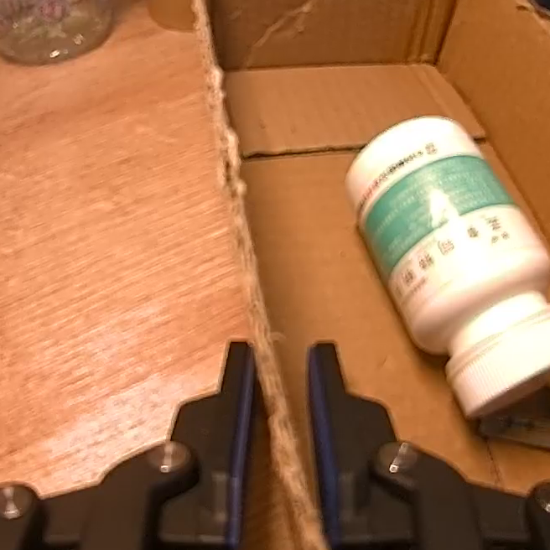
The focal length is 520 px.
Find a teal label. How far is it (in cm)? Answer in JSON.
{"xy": [453, 187], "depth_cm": 12.2}
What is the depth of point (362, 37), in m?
0.213
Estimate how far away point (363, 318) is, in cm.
14.5
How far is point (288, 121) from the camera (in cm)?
19.3
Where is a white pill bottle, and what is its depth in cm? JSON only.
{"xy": [467, 270], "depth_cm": 11.2}
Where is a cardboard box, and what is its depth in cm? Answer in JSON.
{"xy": [336, 36], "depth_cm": 21.1}
